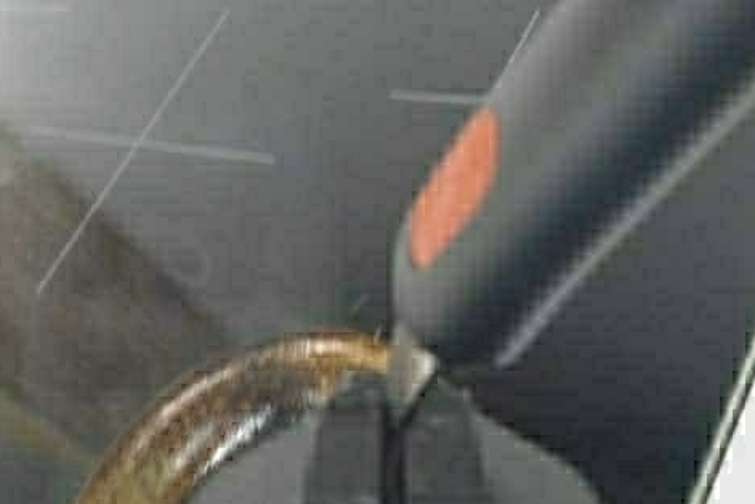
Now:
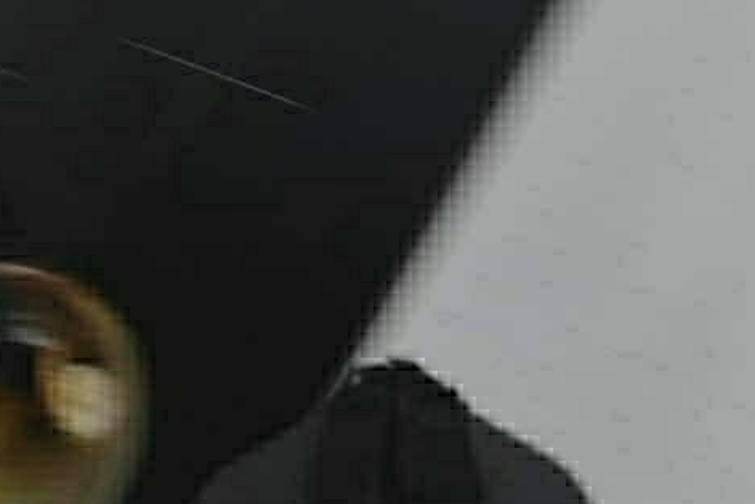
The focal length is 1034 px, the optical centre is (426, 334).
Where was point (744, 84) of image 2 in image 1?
out of view
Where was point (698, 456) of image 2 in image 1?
out of view
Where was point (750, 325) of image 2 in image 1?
out of view
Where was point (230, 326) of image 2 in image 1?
[590, 359]
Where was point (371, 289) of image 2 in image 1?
out of view
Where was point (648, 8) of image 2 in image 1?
out of view
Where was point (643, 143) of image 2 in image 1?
out of view
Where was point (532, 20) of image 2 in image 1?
out of view
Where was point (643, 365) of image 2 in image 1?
out of view
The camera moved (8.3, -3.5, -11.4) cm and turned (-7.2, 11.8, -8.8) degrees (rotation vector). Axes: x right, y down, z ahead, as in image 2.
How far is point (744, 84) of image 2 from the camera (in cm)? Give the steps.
Same point in image 1: out of view, so can't triangulate
Depth by eye: about 55.7 cm
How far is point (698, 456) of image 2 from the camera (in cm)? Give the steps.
Same point in image 1: out of view, so can't triangulate
Depth by eye: about 47.6 cm
